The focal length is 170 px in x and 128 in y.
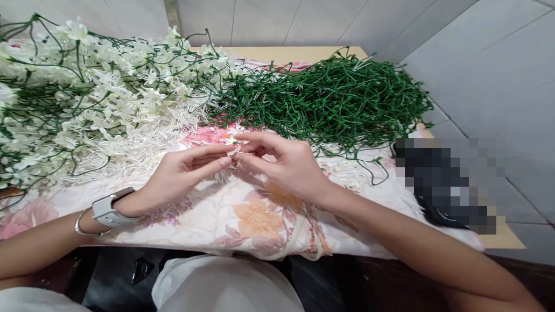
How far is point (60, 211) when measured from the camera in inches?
5.92

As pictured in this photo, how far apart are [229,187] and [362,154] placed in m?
0.238

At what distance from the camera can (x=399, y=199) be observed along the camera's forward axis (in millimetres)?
338

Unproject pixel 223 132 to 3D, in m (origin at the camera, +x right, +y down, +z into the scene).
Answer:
(-0.095, -0.056, 0.297)

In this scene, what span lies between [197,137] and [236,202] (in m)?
0.161

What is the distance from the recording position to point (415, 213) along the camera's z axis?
0.337m

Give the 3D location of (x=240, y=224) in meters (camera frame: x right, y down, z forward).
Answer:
(-0.049, 0.124, 0.233)

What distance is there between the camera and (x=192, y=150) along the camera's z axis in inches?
6.68

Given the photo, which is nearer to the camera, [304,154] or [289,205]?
[304,154]

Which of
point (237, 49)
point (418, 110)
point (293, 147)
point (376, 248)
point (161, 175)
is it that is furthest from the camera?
point (237, 49)

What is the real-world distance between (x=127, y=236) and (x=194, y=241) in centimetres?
9.2

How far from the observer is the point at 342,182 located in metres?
0.317

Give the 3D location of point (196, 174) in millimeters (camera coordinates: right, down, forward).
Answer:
(-83, 27, 163)

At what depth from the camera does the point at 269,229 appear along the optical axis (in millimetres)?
242

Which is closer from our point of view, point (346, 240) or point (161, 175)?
point (161, 175)

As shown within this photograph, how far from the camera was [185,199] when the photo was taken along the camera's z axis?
22.2 cm

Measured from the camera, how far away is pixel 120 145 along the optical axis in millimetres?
184

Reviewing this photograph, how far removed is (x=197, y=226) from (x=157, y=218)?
5.9 centimetres

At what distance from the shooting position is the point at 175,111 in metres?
0.249

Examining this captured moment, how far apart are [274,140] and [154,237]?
22.5cm

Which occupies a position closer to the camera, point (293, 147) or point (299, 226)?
point (293, 147)

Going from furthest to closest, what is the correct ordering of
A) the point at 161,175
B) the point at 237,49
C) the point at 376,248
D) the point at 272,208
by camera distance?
the point at 237,49, the point at 376,248, the point at 272,208, the point at 161,175

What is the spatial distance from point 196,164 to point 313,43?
58.6 centimetres
